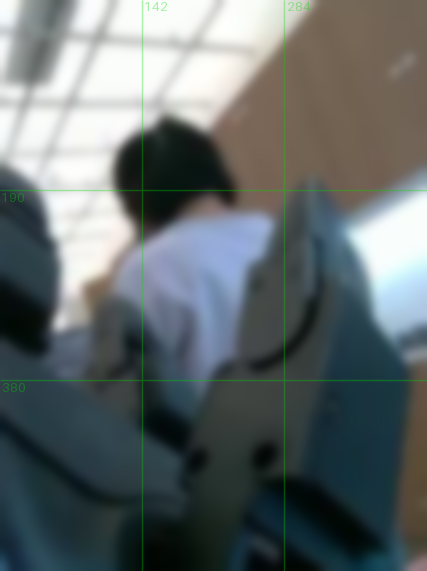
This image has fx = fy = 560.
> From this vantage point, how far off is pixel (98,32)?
2.97 m
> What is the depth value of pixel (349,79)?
2.29 m
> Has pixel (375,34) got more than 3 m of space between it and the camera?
no
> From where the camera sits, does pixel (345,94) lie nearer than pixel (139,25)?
yes
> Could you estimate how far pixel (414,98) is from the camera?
2.06 m
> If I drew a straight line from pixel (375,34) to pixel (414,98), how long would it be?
0.31 m
